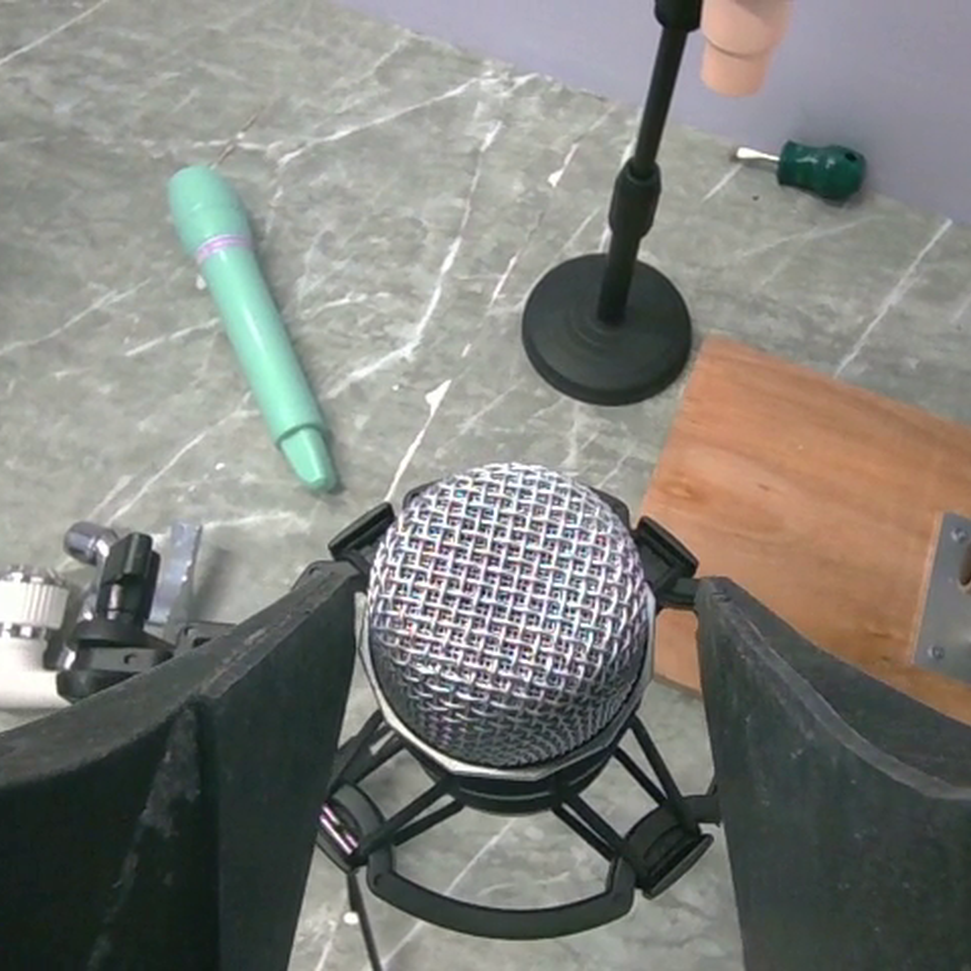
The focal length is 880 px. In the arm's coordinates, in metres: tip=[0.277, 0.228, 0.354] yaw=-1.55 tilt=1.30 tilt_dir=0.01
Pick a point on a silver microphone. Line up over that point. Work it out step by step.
Silver microphone: at (510, 605)
Spot straight below the gripper: (520, 591)
Gap right in the image ≈ -0.002 m
Gap up in the image ≈ -0.006 m
Image right, in the arm's axes = (cos(yaw), sin(yaw)) = (cos(-1.55), sin(-1.55)) = (0.021, -1.000)
Image up, in the arm's axes = (-sin(yaw), cos(yaw)) = (1.000, 0.021)
Move = gap right × image right + gap up × image up = -0.002 × (0.021, -1.000) + (-0.006) × (1.000, 0.021) = (-0.006, 0.002) m
Goal = tip + move = (0.277, 0.228) + (-0.006, 0.002) = (0.271, 0.230) m
Distance to move = √((-0.006)² + 0.002²) = 0.006 m
Lined up before the move (within 0.02 m)? 0.006 < 0.02, so yes
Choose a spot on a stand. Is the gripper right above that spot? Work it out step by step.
Stand: at (605, 324)
Spot straight below the gripper: (520, 591)
Gap right in the image ≈ 0.049 m
Gap up in the image ≈ 0.279 m
Image right, in the arm's axes = (cos(yaw), sin(yaw)) = (cos(-1.55), sin(-1.55)) = (0.021, -1.000)
Image up, in the arm's axes = (-sin(yaw), cos(yaw)) = (1.000, 0.021)
Move = gap right × image right + gap up × image up = 0.049 × (0.021, -1.000) + 0.279 × (1.000, 0.021) = (0.280, -0.043) m
Goal = tip + move = (0.277, 0.228) + (0.280, -0.043) = (0.557, 0.185) m
Distance to move = √(0.280² + (-0.043)²) = 0.283 m
Lined up (within 0.02 m)? 0.283 ≥ 0.02, so no
